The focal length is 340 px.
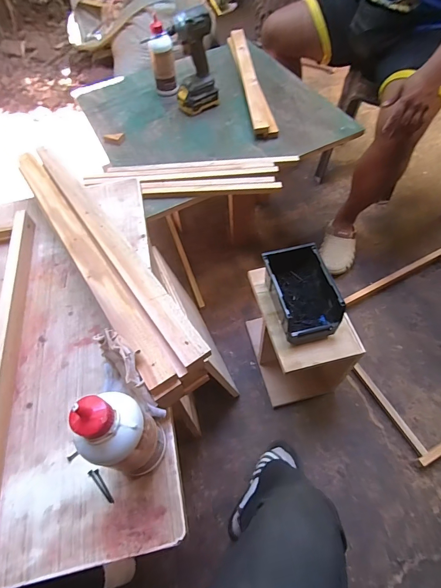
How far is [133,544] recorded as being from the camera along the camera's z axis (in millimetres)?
406

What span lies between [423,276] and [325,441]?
0.709m

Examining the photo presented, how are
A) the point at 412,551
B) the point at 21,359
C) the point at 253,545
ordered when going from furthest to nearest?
1. the point at 412,551
2. the point at 21,359
3. the point at 253,545

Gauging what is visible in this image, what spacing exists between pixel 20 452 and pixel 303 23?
151.6 cm

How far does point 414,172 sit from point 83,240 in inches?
64.62

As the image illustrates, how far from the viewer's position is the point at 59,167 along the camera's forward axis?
2.275 feet

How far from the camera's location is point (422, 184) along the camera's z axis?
59.97 inches

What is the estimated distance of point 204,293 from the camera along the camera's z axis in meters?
1.254

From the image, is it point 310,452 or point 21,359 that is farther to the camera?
point 310,452

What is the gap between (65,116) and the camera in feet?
7.493

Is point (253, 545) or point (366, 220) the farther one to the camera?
point (366, 220)

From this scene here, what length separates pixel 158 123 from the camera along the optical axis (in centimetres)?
106.3

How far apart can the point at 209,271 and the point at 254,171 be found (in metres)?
0.500

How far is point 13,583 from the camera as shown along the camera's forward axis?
0.393 m

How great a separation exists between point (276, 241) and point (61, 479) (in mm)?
1103

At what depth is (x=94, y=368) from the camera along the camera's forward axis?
0.527 metres

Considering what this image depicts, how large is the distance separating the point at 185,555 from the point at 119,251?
30.77 inches

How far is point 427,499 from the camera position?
89.1cm

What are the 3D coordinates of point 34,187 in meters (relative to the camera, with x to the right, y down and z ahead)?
(-0.364, -0.210, 0.668)

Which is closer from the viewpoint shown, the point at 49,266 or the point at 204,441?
the point at 49,266

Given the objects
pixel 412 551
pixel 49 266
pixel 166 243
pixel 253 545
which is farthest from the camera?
pixel 166 243

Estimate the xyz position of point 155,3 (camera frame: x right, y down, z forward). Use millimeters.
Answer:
(-409, -1823, 2138)

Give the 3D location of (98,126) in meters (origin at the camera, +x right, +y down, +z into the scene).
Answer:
(-0.389, -0.536, 1.089)
